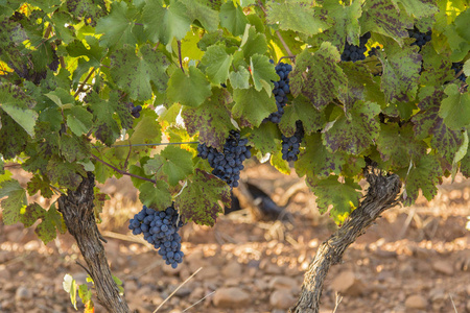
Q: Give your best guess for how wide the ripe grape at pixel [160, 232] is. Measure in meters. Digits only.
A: 0.08
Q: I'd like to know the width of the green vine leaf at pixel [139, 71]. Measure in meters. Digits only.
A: 0.11
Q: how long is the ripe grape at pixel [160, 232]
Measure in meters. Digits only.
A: 0.14
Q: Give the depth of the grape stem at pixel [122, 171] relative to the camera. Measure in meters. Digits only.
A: 1.73
